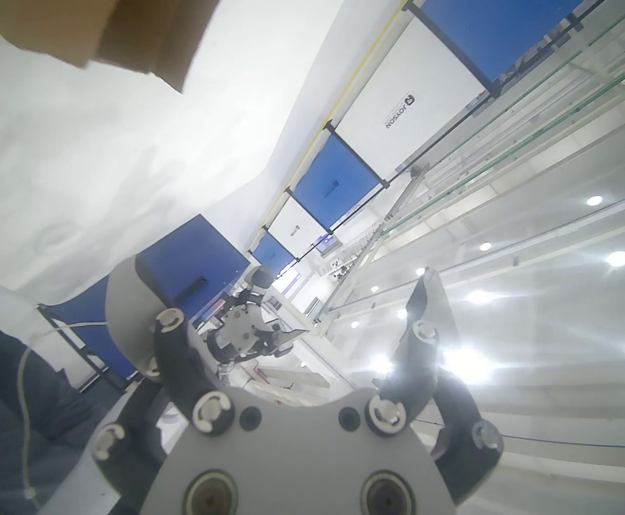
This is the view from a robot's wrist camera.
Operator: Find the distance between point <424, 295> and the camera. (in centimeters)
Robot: about 10.1 cm
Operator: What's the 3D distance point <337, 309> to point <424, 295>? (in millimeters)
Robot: about 7060 mm
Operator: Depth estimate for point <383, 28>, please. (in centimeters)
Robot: about 204.4 cm
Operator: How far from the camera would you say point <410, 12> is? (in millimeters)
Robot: about 1995 mm
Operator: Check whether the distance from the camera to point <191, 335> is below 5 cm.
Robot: no
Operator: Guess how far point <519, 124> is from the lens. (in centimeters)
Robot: about 386.4 cm
